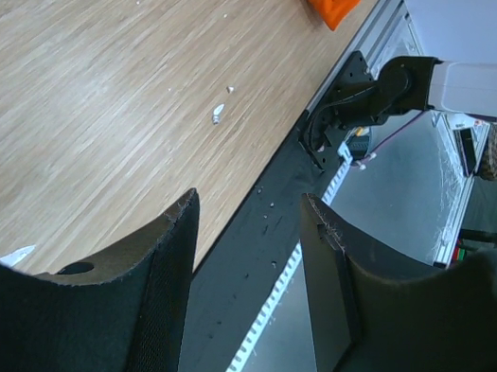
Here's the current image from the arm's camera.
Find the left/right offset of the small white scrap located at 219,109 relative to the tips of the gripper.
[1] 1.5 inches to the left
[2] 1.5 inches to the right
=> [1]
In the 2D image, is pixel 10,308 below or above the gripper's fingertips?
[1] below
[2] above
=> [1]
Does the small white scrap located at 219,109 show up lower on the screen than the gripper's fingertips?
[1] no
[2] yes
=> [1]
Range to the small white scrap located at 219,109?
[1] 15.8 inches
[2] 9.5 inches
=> [1]
